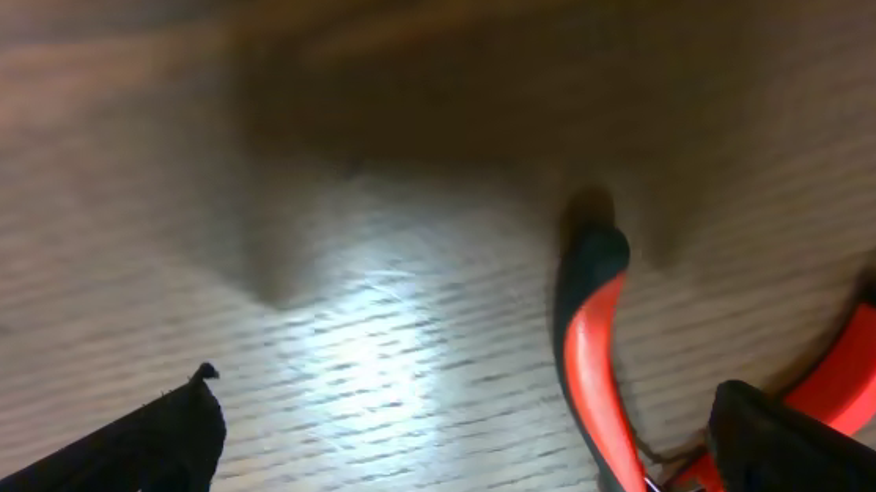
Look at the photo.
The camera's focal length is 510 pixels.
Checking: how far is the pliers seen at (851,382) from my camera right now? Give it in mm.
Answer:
118 mm
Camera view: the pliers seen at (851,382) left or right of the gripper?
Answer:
Right
